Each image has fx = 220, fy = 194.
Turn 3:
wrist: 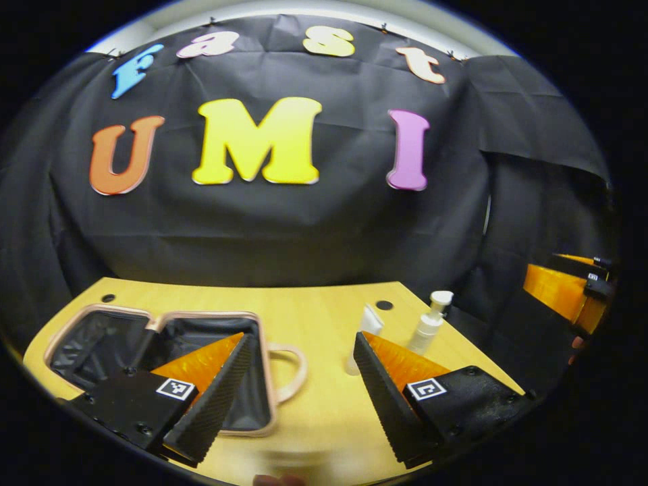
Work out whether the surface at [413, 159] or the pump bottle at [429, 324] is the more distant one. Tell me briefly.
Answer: The surface at [413, 159] is farther.
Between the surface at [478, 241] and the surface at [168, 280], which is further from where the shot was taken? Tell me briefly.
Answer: The surface at [478, 241].
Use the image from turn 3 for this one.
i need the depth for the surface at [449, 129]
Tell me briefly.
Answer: 59.7 centimetres from the camera.
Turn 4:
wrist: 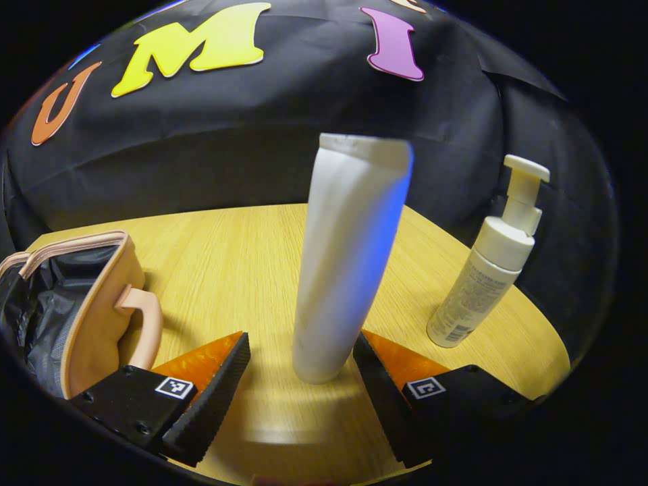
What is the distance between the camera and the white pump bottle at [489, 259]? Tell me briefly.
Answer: That's 10.7 centimetres.
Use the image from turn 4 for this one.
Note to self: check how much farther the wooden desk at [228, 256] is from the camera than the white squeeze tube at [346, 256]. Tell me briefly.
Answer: Something like 18.3 centimetres.
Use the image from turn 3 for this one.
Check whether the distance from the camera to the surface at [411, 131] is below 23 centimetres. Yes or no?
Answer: no
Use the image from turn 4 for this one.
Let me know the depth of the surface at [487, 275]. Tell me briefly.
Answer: 10.9 centimetres or so.
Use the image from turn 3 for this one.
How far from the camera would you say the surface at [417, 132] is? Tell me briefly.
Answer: About 57.6 centimetres.
